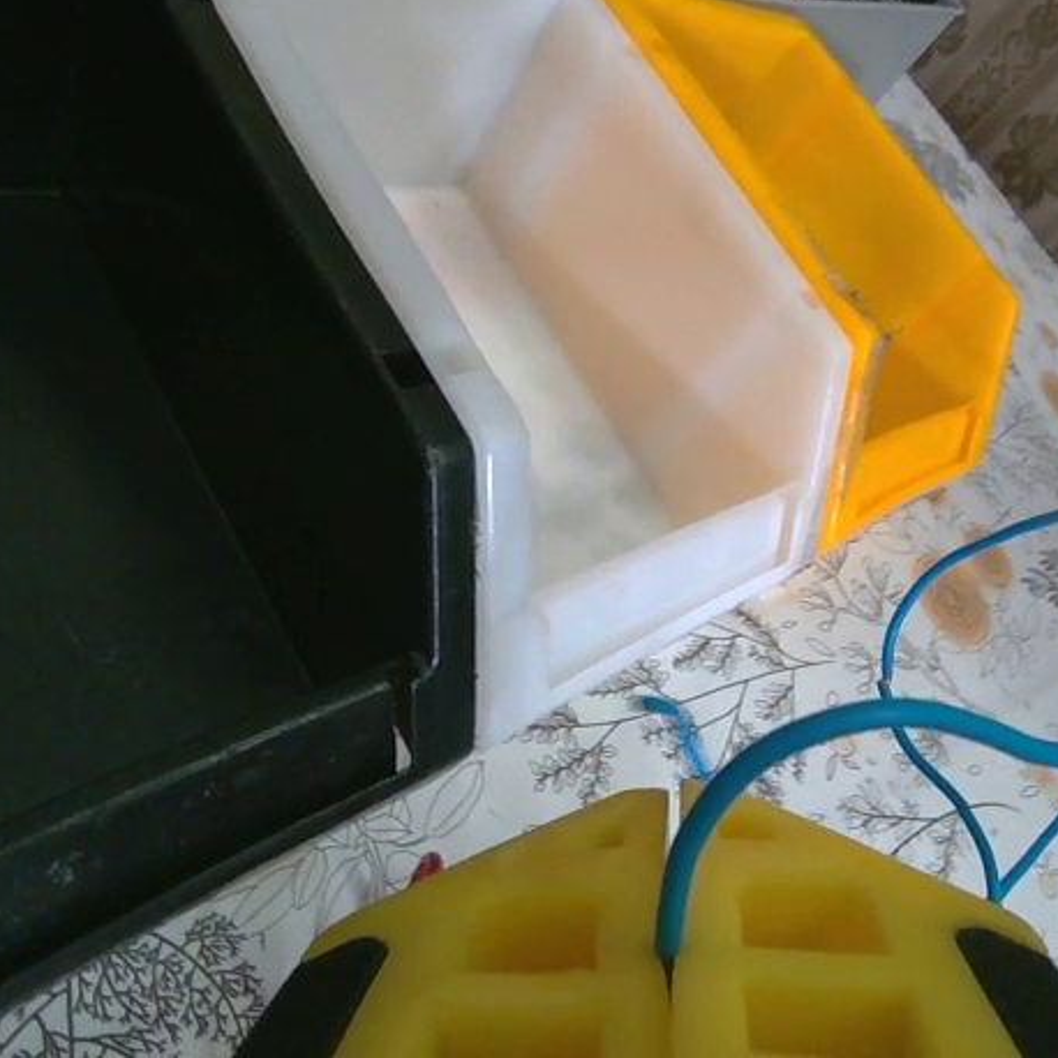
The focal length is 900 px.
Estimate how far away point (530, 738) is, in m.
0.21
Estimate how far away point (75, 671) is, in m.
0.17
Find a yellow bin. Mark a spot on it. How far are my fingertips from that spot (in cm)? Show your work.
Where the fingertips would meet: at (667, 834), depth: about 9.4 cm
Yellow bin: at (922, 306), depth: about 33.5 cm
Ahead = object depth - fingertip depth = 33.5 - 9.4 = 24.1 cm
Right of the fingertips: about 10.0 cm
Down from the fingertips: about -10.9 cm
Total distance = sqrt(ahead^2 + right^2 + down^2) = sqrt(24.1^2 + 10.0^2 + (-10.9)^2) = 28.3 cm
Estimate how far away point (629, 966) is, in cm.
6.1
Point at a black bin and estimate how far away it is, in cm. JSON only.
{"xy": [188, 458], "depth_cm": 20.0}
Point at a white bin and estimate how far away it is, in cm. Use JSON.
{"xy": [634, 354], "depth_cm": 27.1}
